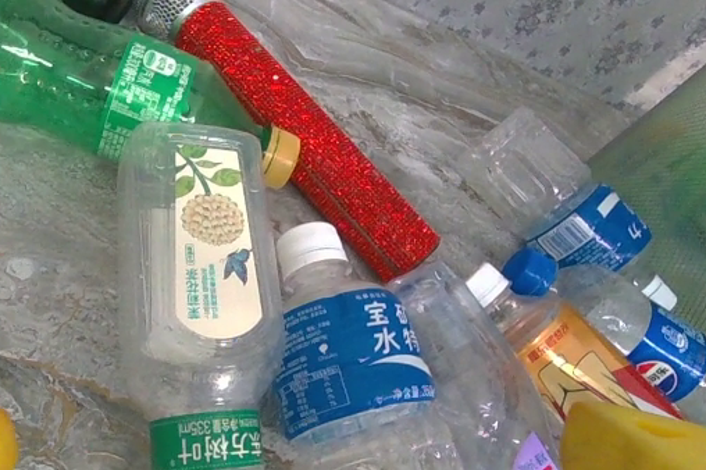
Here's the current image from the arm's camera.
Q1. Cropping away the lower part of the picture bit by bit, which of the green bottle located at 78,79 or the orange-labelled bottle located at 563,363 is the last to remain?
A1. the green bottle

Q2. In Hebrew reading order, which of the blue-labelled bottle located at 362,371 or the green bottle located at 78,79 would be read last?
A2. the green bottle

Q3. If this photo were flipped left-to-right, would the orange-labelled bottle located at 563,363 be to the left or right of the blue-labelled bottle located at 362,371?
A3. left

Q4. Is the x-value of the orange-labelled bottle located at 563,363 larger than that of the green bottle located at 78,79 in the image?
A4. yes

